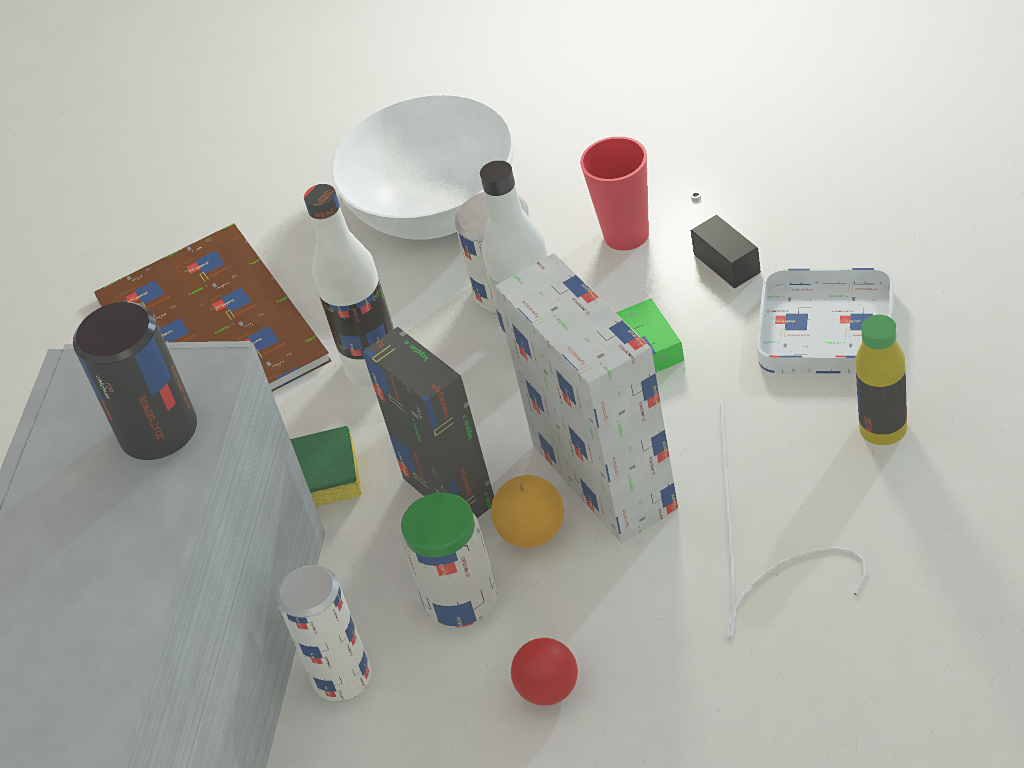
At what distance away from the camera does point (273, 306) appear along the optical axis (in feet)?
6.706

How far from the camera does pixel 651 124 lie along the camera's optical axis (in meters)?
2.159

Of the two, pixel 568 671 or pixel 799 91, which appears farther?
pixel 799 91

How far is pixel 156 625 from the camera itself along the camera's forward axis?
1468mm

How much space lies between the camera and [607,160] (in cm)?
200.7

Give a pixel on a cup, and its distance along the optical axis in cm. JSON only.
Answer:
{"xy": [618, 190], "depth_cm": 195.9}

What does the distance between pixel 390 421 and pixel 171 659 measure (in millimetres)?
393

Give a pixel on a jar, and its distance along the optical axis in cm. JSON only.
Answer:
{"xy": [448, 560], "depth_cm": 166.6}

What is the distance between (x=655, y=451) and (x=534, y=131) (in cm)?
58.5

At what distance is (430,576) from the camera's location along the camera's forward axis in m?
1.682

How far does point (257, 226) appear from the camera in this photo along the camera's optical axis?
2.155m

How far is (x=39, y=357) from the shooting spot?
2070 mm

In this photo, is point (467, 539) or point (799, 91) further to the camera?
point (799, 91)

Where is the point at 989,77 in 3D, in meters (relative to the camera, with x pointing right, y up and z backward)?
(0.515, 0.330, -2.118)

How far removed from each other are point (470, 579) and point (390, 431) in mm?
189

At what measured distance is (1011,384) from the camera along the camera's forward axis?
182.2 cm

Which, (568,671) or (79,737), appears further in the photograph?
(568,671)

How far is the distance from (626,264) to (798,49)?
1.230 ft

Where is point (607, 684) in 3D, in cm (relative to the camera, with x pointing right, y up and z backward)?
(8.1, -25.6, -167.3)
